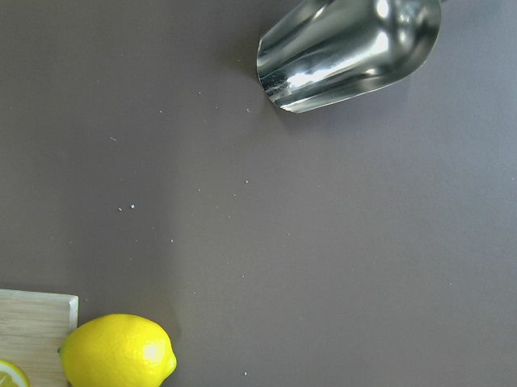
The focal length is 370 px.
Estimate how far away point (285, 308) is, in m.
0.353
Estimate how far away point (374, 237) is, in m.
0.352
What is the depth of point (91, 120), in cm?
32.2
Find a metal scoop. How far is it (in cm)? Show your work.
Pixel: (346, 52)
Edges: (256, 56), (427, 56)
Apparent size = 427 - 256 = 171 px
Physical size: about 13.8 cm
Depth = focal length * physical size / apparent size = 370 * 13.8 / 171 = 29.9 cm
